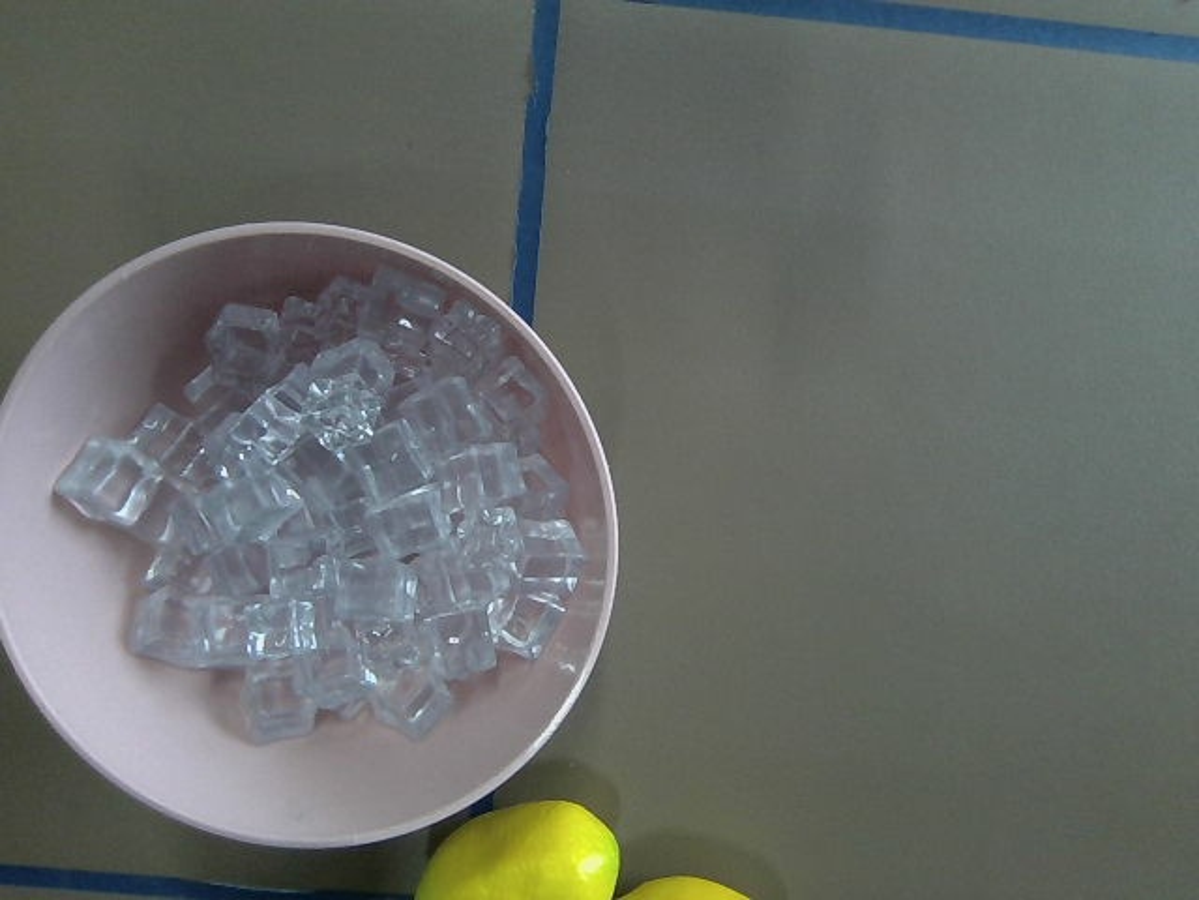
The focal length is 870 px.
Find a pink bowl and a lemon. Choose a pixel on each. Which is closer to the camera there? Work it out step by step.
Pink bowl: at (152, 722), depth ≈ 30.7 cm
Lemon: at (547, 848), depth ≈ 34.7 cm
Comparison: 30.7 < 34.7
Answer: pink bowl
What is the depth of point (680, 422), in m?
0.37
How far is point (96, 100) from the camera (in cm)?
34.9
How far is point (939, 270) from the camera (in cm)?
36.3
